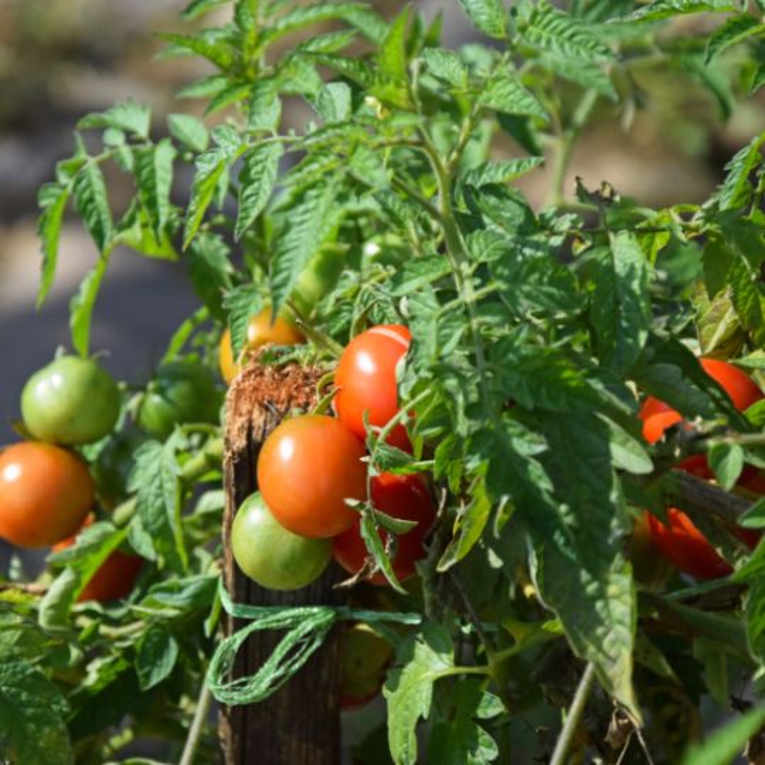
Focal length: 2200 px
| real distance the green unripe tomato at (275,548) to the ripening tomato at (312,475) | 6 centimetres |
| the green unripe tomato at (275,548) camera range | 106 centimetres |
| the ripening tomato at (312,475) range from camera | 102 centimetres |
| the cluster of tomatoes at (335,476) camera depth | 102 centimetres |
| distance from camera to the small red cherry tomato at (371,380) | 101 centimetres |
